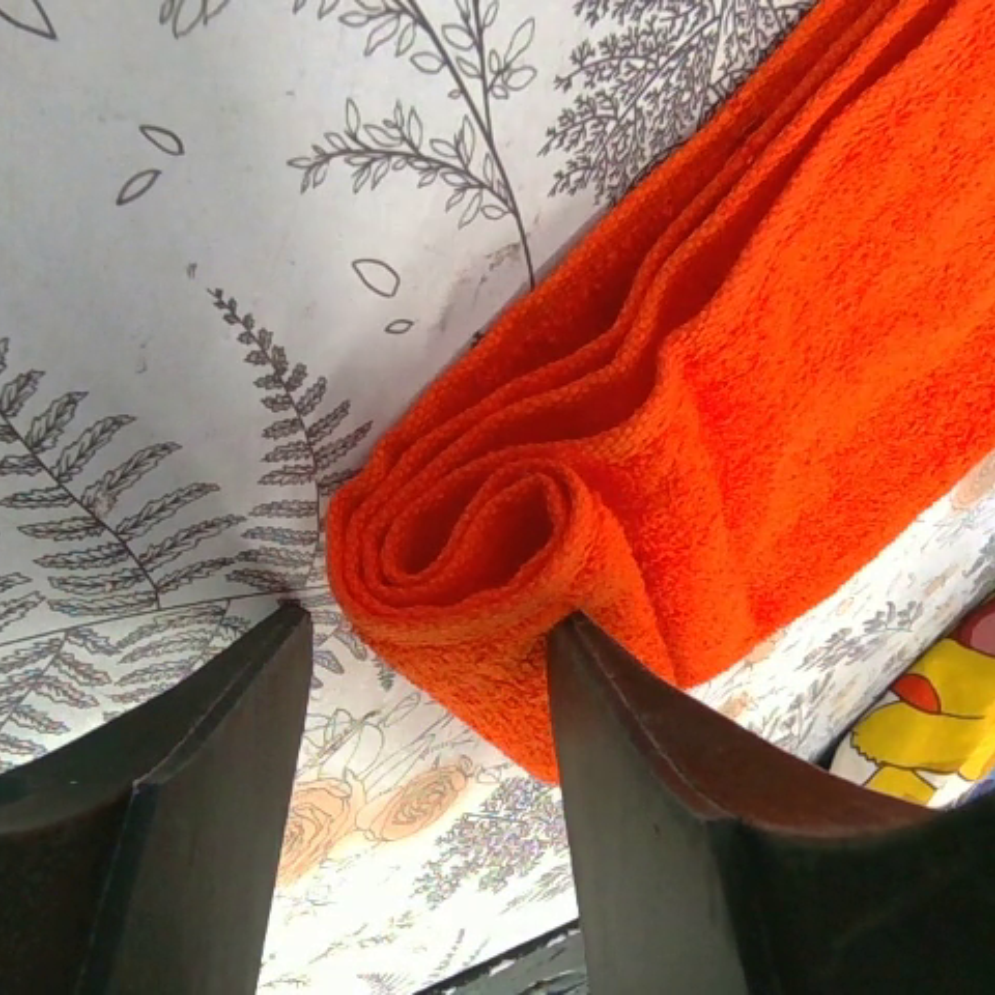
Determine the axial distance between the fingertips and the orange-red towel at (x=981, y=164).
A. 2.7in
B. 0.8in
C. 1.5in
A.
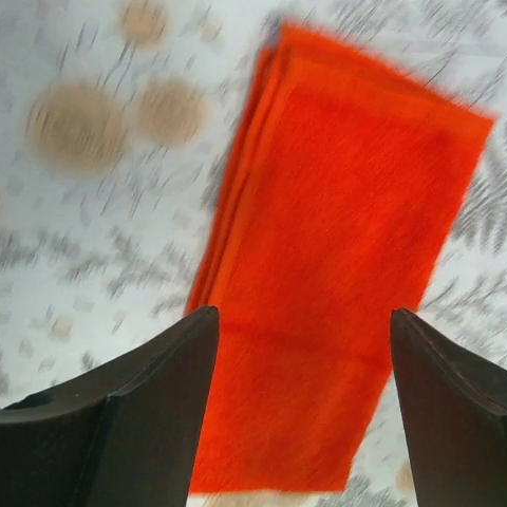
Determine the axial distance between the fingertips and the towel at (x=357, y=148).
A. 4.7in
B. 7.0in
A.
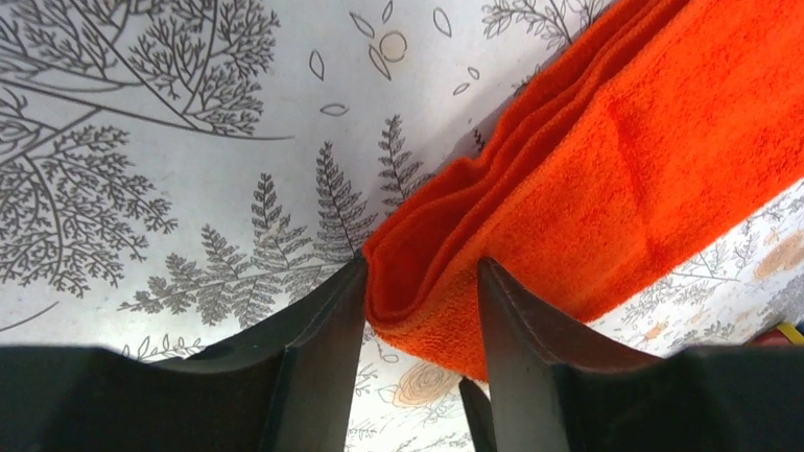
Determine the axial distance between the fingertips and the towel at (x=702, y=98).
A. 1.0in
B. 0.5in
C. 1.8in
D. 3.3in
C.
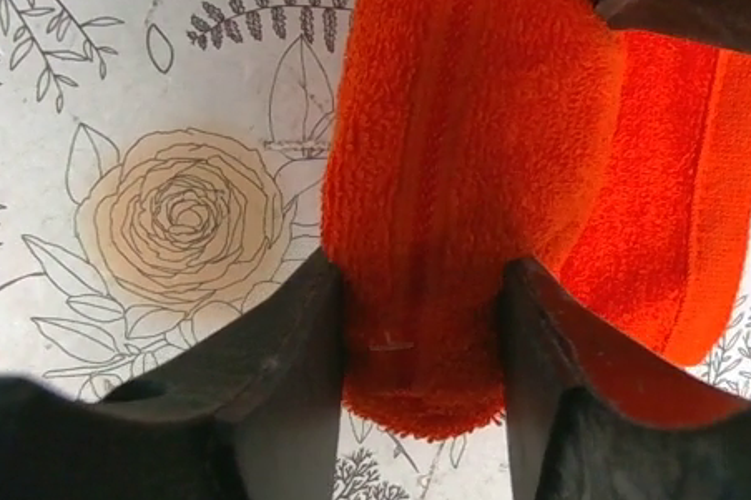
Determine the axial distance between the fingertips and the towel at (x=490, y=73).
0.3in
